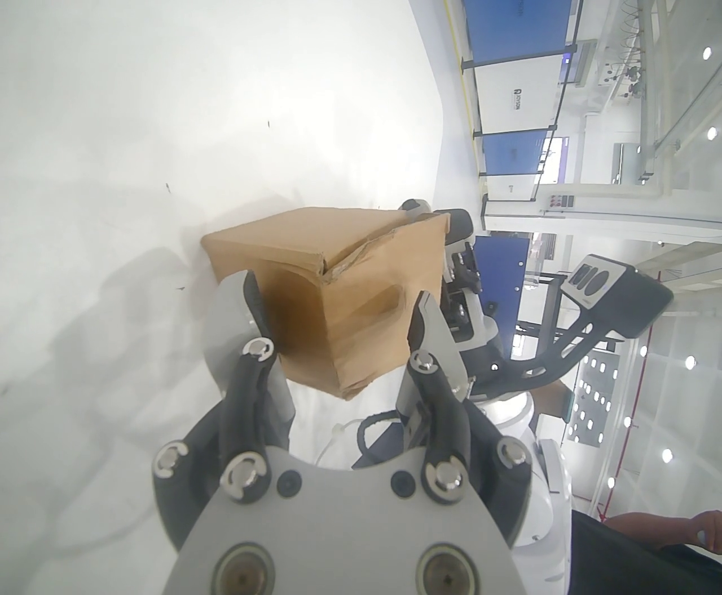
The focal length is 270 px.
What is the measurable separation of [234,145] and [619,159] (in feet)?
24.403

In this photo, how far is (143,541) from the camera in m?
0.129

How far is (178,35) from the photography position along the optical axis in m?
0.109

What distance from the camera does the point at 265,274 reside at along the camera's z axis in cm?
11.2

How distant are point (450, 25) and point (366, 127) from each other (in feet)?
11.686

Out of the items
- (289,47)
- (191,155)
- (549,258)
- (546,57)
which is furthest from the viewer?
(549,258)

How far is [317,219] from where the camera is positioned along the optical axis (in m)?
0.147

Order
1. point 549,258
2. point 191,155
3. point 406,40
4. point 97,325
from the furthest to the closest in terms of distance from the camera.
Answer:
point 549,258 > point 406,40 > point 191,155 > point 97,325

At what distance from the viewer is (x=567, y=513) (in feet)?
0.669

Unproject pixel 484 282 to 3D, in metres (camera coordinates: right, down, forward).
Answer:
(0.266, -0.030, 0.535)

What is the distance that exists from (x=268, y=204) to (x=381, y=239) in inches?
3.65

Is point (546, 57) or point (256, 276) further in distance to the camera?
point (546, 57)

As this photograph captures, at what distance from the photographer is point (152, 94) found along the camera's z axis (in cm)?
10.6

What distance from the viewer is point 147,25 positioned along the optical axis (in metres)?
0.098

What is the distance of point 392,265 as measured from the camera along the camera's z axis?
0.120 metres

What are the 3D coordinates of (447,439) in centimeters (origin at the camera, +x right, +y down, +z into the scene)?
(2.4, 3.6, 6.7)

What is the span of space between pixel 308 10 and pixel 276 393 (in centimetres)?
24.2

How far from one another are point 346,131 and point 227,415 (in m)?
0.243

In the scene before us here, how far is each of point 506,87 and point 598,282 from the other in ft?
14.591

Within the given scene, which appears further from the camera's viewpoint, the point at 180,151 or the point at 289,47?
the point at 289,47

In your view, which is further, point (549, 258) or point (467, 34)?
point (549, 258)

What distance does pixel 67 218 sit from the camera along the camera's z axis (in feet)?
0.297

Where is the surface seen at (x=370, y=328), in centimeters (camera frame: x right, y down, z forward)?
(0.9, 1.4, 11.8)
